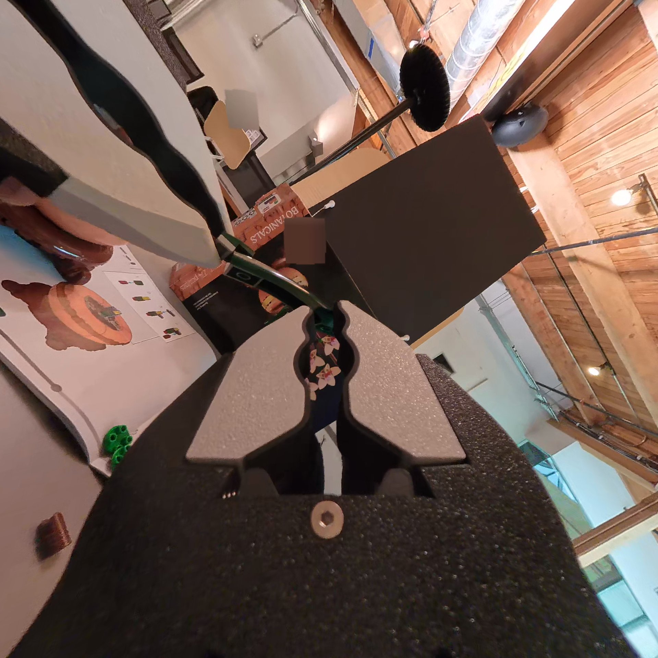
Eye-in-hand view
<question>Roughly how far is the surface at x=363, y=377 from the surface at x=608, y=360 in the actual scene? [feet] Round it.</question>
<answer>Approx. 17ft</answer>
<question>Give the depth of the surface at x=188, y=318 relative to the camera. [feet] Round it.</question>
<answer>Approx. 1ft</answer>
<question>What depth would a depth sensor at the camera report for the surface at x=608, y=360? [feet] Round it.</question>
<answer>Approx. 12ft</answer>
